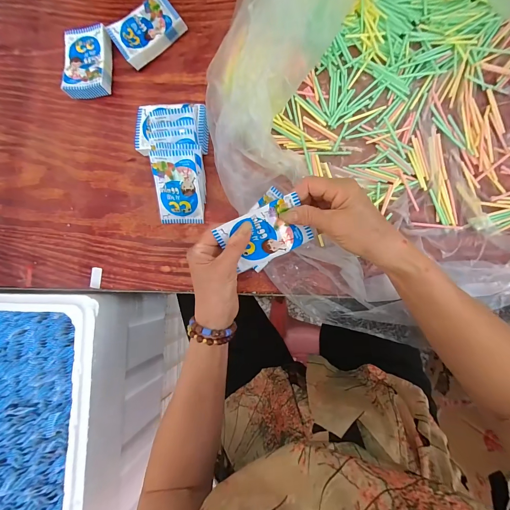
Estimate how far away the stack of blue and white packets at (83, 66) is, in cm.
45.2
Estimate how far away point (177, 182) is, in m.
0.398
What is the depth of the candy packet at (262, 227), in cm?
32.2
